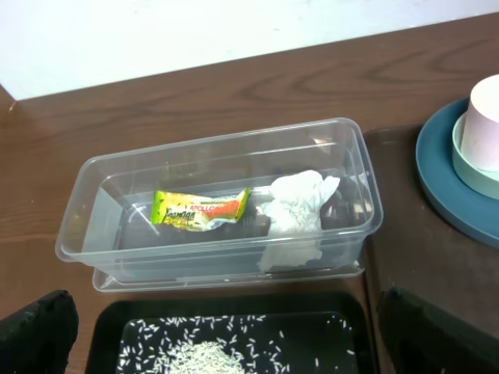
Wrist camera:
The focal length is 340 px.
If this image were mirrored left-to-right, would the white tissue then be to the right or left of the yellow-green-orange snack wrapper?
Left.
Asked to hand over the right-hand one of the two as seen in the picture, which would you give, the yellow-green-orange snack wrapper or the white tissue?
The white tissue.
